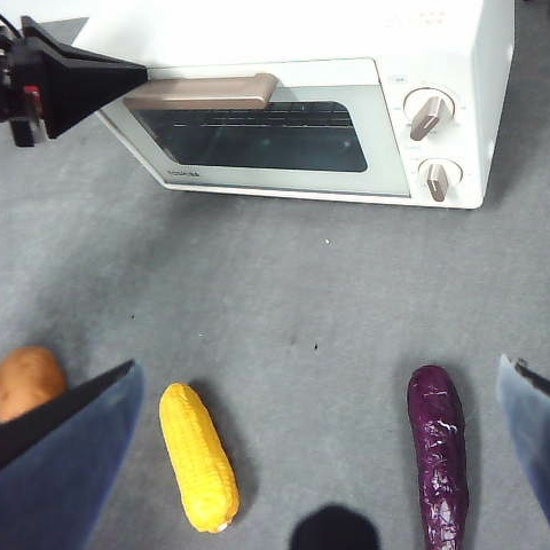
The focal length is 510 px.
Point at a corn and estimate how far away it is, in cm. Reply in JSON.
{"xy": [198, 455], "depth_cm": 41.7}
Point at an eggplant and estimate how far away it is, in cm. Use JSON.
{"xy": [440, 453], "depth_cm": 37.1}
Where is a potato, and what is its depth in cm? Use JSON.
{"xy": [28, 382], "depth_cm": 49.0}
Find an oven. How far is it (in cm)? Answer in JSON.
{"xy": [330, 103], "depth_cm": 40.6}
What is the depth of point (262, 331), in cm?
50.2
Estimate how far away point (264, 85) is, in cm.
38.1
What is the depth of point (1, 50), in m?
0.362
